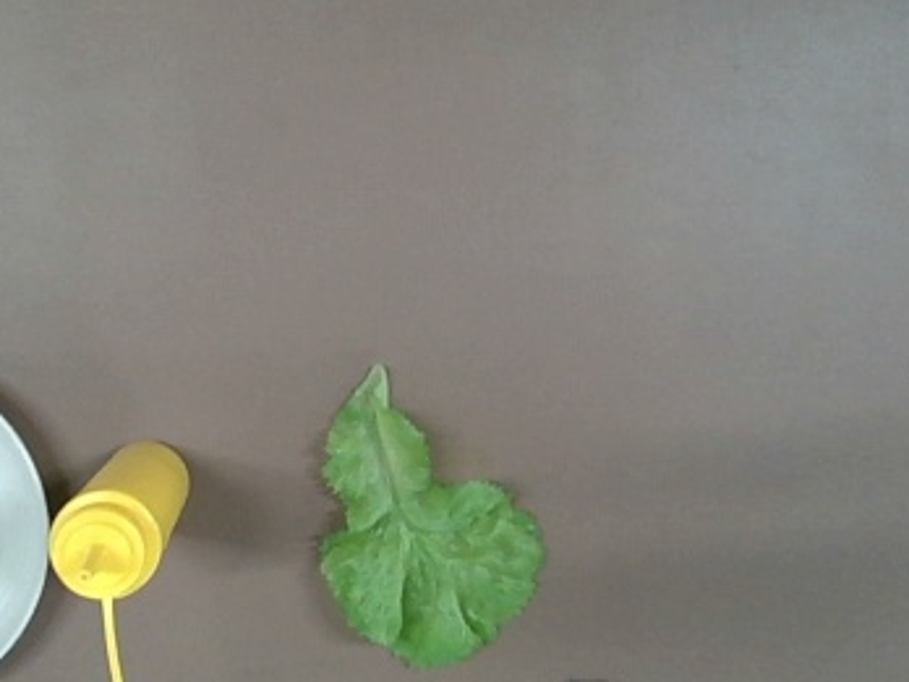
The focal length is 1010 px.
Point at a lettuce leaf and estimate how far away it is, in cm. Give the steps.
Pixel: (421, 544)
Opposite edges: (324, 454), (500, 629)
Size in the image = √((500 − 324)² + (629 − 454)²) = 248 px
True size ≈ 14.3 cm
Depth = focal length × true size / size in the image = 1010 × 14.3 / 248 = 58.2 cm
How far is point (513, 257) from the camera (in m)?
0.569
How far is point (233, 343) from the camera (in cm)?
56.7
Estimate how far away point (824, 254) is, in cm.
57.5
